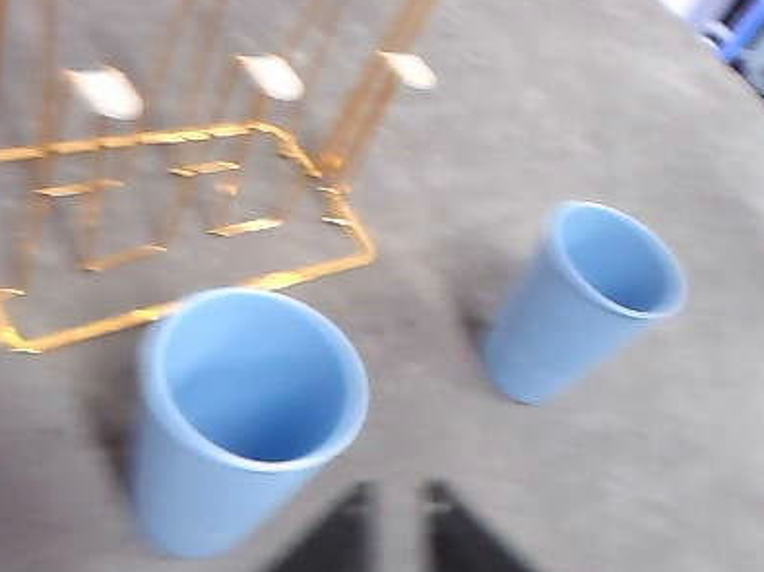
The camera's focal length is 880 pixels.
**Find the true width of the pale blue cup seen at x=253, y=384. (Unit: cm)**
About 10.9 cm across.

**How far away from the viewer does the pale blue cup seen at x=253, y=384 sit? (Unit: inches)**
I'd say 15.3 in.

